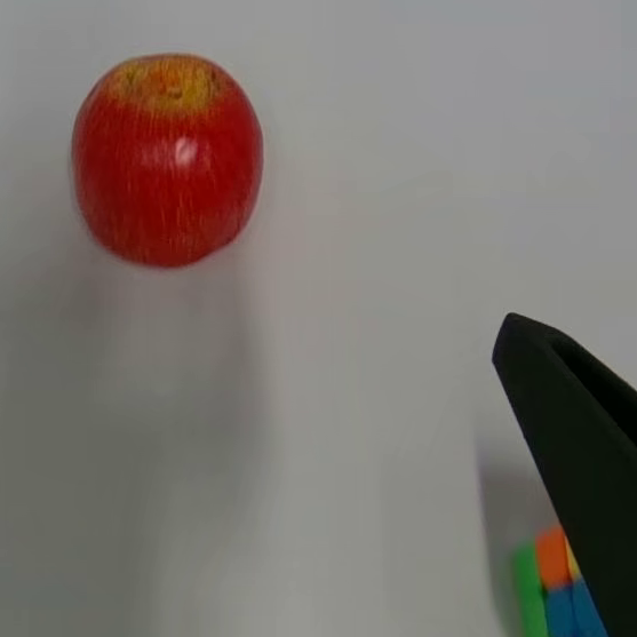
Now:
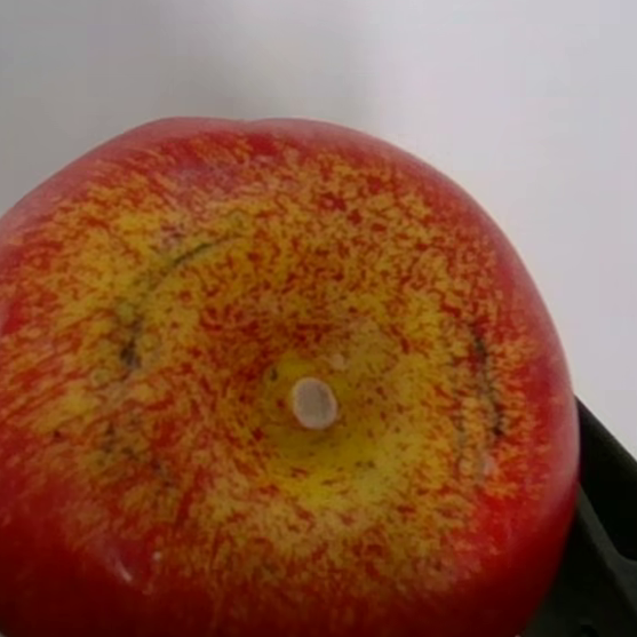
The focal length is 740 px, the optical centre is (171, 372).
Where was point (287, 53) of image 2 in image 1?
[222, 52]
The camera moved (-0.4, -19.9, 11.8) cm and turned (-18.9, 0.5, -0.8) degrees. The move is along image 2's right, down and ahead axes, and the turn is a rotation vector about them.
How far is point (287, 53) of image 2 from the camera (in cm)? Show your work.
In image 1: (222, 52)
Lens distortion: small
With the camera's turn undone = (222, 52) rotated by (18.9, -0.5, 0.8) degrees = (234, -300)
Parallax in y = -300 − 53 = -353 px
Pixels from centre = -300 − 372 = -672 px
Depth = (focal length × move down − pixels from centre × move ahead) ÷ parallax = (740 × (-19.9) − (-672) × 11.8) ÷ (-353) = (-14726 − (-7929.6)) ÷ (-353) = -6796.4 ÷ (-353) = 19.3 cm
